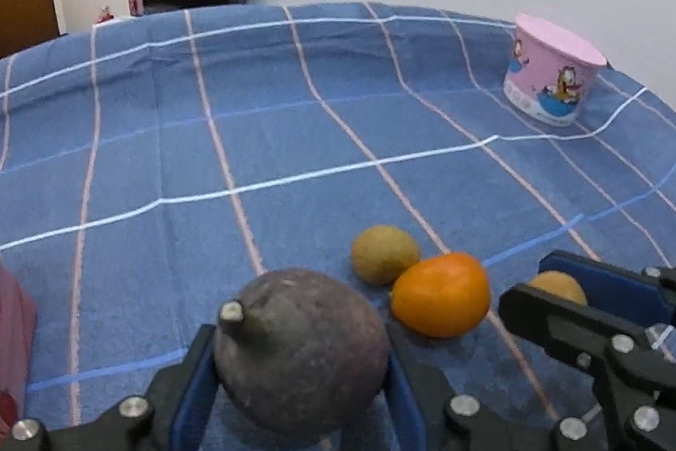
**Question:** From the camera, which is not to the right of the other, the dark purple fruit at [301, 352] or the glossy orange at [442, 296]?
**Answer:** the dark purple fruit

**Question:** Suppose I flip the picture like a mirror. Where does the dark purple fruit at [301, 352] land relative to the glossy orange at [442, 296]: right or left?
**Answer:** right

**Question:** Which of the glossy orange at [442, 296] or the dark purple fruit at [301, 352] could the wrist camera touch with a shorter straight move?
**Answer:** the dark purple fruit

